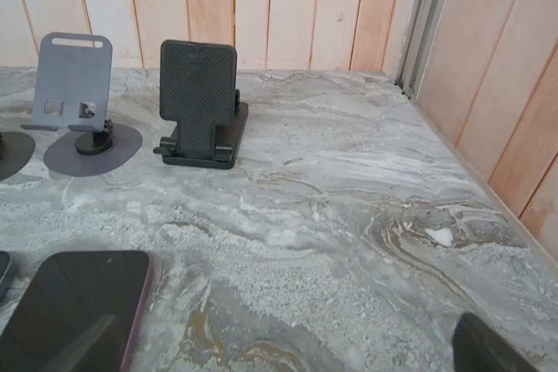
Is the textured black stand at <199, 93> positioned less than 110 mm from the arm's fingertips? No
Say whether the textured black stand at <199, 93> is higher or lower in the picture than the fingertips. Higher
